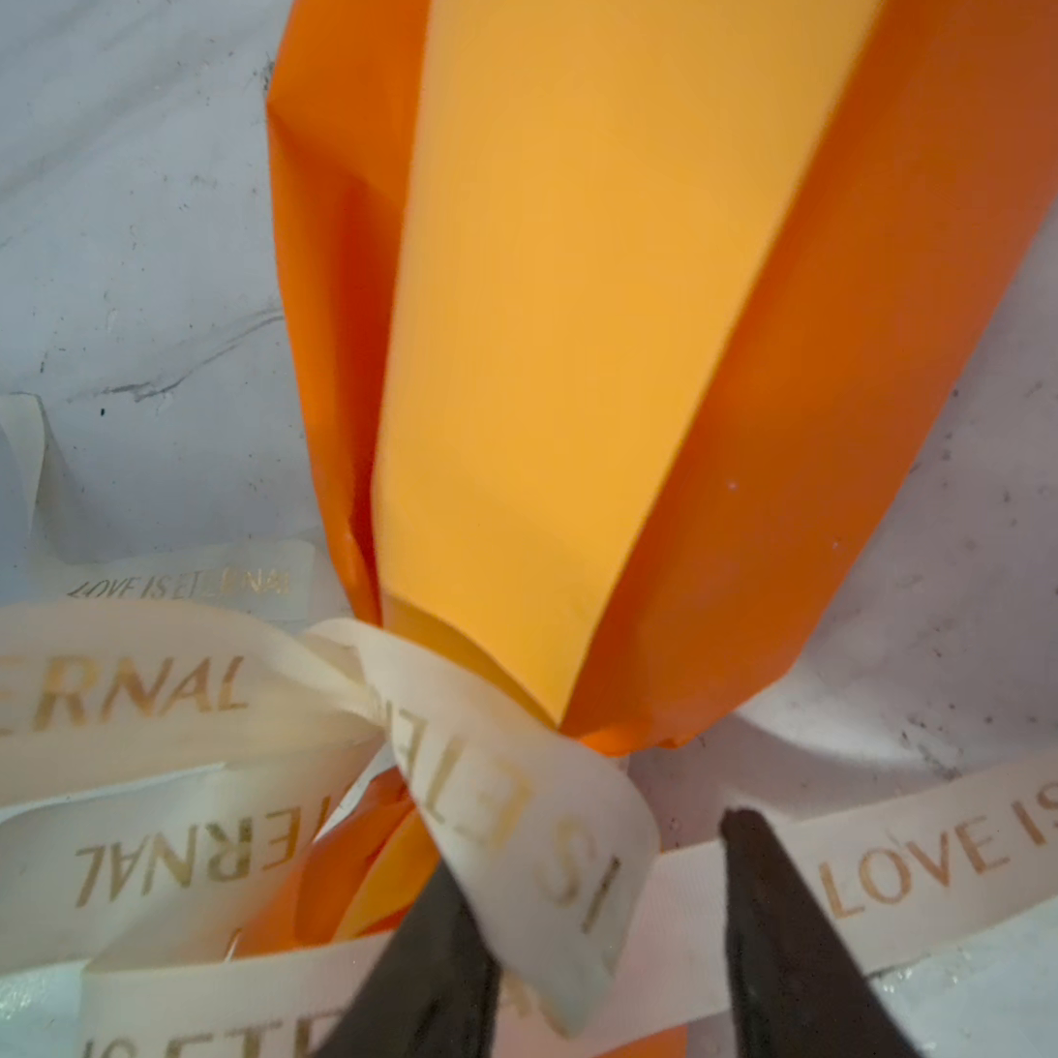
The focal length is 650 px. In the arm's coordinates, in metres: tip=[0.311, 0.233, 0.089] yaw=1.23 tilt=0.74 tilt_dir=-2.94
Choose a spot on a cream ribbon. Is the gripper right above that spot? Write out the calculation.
Cream ribbon: at (510, 776)
Going straight down, the gripper lands at: (596, 848)
Gap right in the picture ≈ -0.003 m
Gap up in the picture ≈ 0.014 m
Picture right, in the arm's axes = (cos(yaw), sin(yaw)) = (cos(1.23), sin(1.23)) = (0.334, 0.942)
Picture up, in the arm's axes = (-sin(yaw), cos(yaw)) = (-0.942, 0.334)
Move = gap right × picture right + gap up × picture up = -0.003 × (0.334, 0.942) + 0.014 × (-0.942, 0.334) = (-0.014, 0.002) m
New position = tip + move = (0.311, 0.233) + (-0.014, 0.002) = (0.297, 0.235) m
Distance to move = √((-0.014)² + 0.002²) = 0.014 m
Lined up (within 0.02 m)? 0.014 < 0.02, so yes
